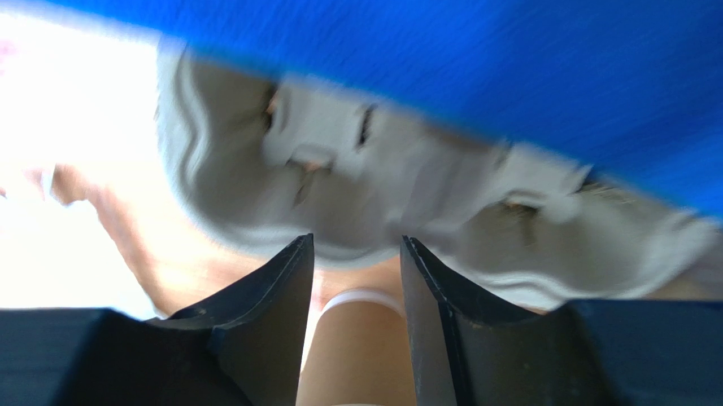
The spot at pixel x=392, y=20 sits fifty millimetres from the camera.
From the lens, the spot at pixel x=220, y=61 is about one hundred twenty-nine millimetres away.
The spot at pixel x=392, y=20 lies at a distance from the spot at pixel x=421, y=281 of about sixty-six millimetres.
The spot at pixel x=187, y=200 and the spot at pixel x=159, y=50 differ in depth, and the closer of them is the spot at pixel x=159, y=50.
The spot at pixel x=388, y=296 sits two hundred forty-five millimetres from the camera.
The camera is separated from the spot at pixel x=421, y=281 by ninety-six millimetres.
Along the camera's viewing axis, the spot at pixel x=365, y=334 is two hundred eleven millimetres out.
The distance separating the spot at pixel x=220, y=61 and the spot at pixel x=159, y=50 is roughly nineteen millimetres.
